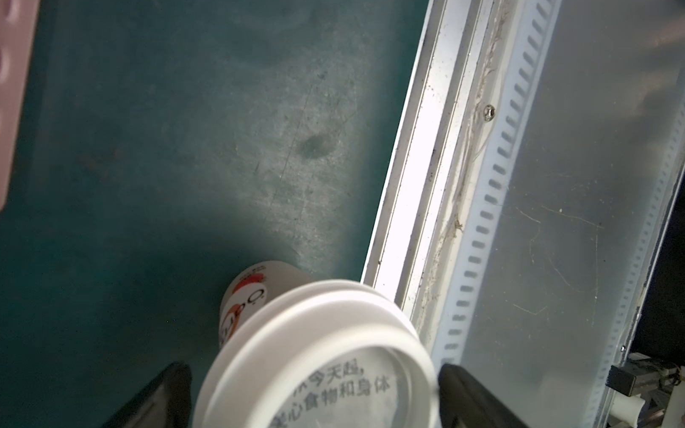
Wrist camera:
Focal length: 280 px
is the camera less than 60 millimeters away from the point at [70, 296]
Return a boolean. False
is the camera less than 50 millimeters away from the point at [16, 419]
Return a boolean. False
is the camera less than 290 millimeters away from the point at [377, 211]
Return a boolean. True
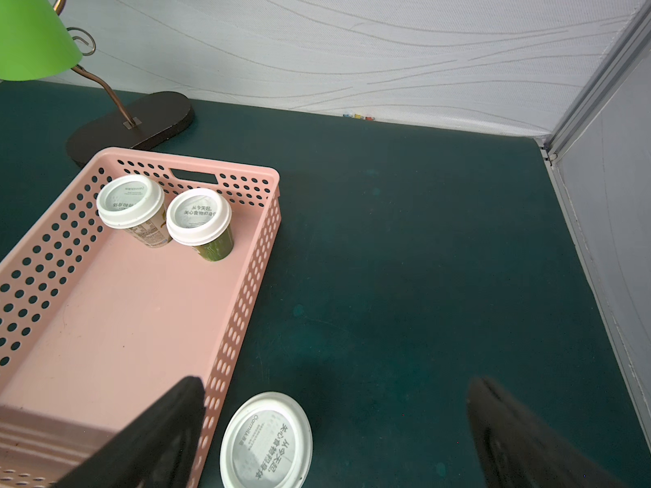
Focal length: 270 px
is the camera less than 200 millimeters away from the point at [379, 407]
Return a boolean. False
is the camera less than 600 millimeters away from the point at [514, 285]
Return a boolean. True
is the camera less than 700 millimeters away from the point at [593, 301]
Return a boolean. True
